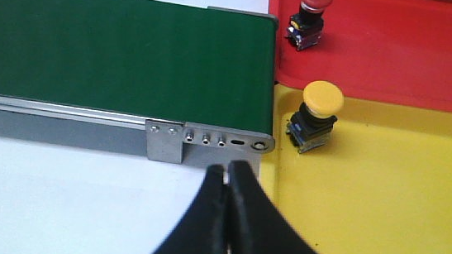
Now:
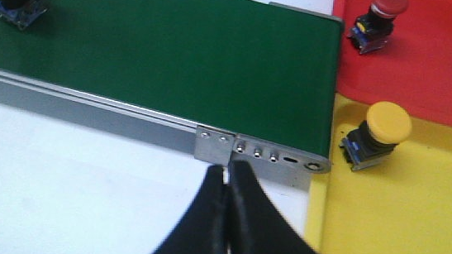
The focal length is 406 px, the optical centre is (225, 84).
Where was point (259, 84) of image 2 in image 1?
[203, 78]
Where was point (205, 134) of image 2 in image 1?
[154, 128]
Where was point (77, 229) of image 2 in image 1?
[32, 239]
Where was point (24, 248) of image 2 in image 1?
out of view
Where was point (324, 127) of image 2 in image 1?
[266, 109]
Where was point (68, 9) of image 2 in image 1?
[10, 26]
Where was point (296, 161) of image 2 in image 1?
[243, 143]
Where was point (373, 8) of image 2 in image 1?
[303, 5]
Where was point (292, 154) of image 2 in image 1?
[238, 135]
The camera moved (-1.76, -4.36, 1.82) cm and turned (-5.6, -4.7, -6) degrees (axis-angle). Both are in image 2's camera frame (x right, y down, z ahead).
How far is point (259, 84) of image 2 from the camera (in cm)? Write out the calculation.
Same point in image 1: (203, 78)
Lens distortion: small
With the camera's turn undone = (203, 78) rotated by (5.6, 4.7, 6) degrees = (239, 38)
Parallax in y = 38 - 84 = -46 px
Pixels from centre = 38 - 84 = -46 px
Depth = (focal length × move down - pixels from centre × move ahead) / parallax = (406 × (-4.36) - (-46) × 1.82) / (-46) = (-1770.16 - (-83.72)) / (-46) = -1686.44 / (-46) = 36.7 cm
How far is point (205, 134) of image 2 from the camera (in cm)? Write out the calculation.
Same point in image 1: (154, 128)
Lens distortion: small
With the camera's turn undone = (154, 128) rotated by (5.6, 4.7, 6) degrees = (186, 82)
Parallax in y = 82 - 134 = -52 px
Pixels from centre = 82 - 84 = -2 px
Depth = (focal length × move down - pixels from centre × move ahead) / parallax = (406 × (-4.36) - (-2) × 1.82) / (-52) = (-1770.16 - (-3.64)) / (-52) = -1766.52 / (-52) = 34.0 cm
